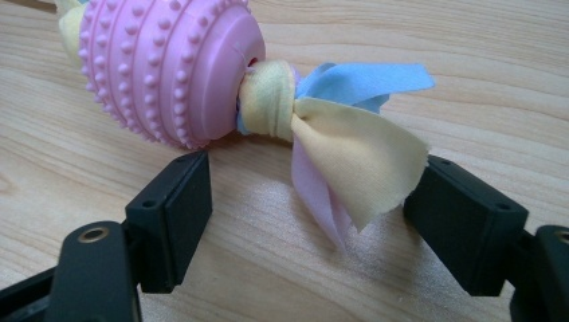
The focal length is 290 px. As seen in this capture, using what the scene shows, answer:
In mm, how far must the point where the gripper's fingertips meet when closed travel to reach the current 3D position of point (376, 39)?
84

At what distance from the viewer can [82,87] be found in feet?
0.425

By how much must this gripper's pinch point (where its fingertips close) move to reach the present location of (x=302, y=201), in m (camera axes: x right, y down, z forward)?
(-0.002, 0.008, -0.008)

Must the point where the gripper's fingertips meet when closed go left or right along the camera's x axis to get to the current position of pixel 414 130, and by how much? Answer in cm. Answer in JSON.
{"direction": "right", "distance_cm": 4.5}

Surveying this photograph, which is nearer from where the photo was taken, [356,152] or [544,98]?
[356,152]

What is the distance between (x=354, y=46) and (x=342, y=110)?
78 millimetres

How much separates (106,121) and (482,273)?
13.7 cm

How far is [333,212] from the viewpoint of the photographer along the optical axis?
0.300 ft

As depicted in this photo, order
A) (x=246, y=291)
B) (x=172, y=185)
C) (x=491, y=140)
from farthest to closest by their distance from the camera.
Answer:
(x=491, y=140), (x=246, y=291), (x=172, y=185)

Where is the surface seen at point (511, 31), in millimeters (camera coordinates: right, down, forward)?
(117, -67, 149)

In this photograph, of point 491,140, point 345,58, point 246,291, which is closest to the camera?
point 246,291

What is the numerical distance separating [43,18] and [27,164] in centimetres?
9.2

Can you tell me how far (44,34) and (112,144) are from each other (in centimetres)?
8.4

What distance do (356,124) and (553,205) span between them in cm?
8.5

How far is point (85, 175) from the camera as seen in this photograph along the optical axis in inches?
4.29

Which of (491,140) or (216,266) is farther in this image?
(491,140)

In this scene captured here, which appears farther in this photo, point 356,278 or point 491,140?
point 491,140

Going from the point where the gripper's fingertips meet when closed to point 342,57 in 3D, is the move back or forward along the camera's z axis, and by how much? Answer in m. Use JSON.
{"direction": "forward", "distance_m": 0.028}

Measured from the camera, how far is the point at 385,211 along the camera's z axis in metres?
0.073

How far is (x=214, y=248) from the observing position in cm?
9.6

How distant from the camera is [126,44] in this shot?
0.239 feet

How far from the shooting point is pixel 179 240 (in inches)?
2.66

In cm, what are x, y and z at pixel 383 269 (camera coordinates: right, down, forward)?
(3.2, 3.5, 9.3)

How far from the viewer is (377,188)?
7.4cm

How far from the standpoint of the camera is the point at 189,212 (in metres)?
0.074

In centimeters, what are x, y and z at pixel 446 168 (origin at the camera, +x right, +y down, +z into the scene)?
(4.4, 0.2, 7.8)

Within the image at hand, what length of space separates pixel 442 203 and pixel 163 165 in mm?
94
